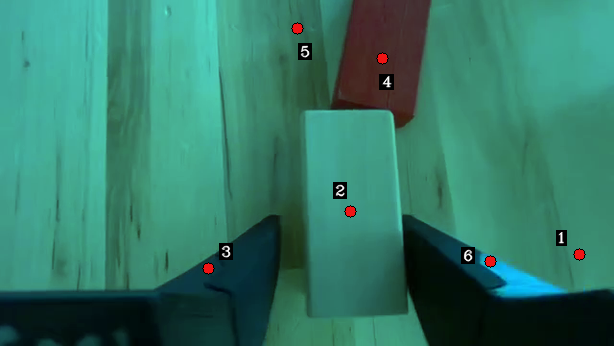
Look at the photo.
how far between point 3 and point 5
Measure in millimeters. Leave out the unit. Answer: 109
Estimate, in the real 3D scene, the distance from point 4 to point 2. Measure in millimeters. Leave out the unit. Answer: 63
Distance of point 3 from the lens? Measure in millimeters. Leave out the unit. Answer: 67
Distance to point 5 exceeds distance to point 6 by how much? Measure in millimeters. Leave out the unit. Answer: 63
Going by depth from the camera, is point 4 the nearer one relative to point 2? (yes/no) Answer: no
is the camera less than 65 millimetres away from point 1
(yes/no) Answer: no
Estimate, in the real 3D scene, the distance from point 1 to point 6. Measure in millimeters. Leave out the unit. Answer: 90
